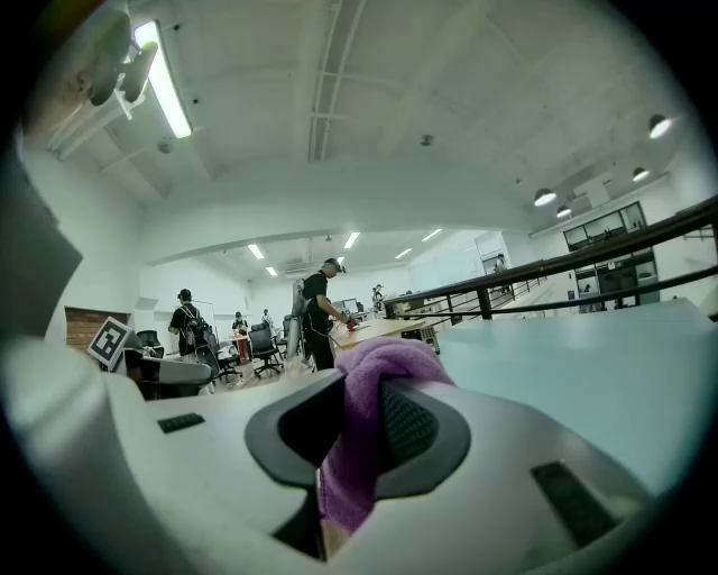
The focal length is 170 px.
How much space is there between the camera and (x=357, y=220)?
2.46 meters

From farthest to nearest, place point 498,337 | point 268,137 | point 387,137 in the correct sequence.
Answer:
point 387,137, point 268,137, point 498,337

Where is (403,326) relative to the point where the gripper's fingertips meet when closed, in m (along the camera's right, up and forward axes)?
(0.404, -0.335, 1.388)

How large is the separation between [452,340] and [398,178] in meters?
3.00

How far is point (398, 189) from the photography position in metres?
2.73

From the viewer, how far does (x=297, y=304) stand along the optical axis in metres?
1.73

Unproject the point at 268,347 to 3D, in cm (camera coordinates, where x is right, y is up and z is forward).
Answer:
(-198.0, -138.8, 329.5)

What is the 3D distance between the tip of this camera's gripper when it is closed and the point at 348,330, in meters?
1.89

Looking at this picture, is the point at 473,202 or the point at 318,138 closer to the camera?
the point at 318,138

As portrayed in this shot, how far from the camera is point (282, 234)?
6.938 ft

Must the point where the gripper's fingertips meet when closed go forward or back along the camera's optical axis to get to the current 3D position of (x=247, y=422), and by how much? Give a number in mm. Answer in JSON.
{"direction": "back", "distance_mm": 58}

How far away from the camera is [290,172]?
224.5cm

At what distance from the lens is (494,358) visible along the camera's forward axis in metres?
0.44

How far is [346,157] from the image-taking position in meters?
2.52

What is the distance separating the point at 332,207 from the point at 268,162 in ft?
4.38

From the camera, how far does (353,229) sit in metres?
2.49

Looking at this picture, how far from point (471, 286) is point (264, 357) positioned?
3755 millimetres

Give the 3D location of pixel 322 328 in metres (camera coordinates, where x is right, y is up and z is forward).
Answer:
(-0.388, -0.466, 1.706)

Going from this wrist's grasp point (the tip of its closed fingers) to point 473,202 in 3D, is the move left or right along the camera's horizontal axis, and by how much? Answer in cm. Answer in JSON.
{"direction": "right", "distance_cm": 261.8}

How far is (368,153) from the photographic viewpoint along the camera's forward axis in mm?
2523

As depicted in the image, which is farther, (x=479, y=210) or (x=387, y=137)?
(x=479, y=210)

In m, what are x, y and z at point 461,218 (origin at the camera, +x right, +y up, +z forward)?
(2.166, 1.390, 3.158)

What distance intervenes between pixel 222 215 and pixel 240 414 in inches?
111.01

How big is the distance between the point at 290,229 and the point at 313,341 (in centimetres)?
149.7

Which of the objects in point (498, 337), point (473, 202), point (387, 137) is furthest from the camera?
point (473, 202)

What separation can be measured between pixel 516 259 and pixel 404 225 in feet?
14.43
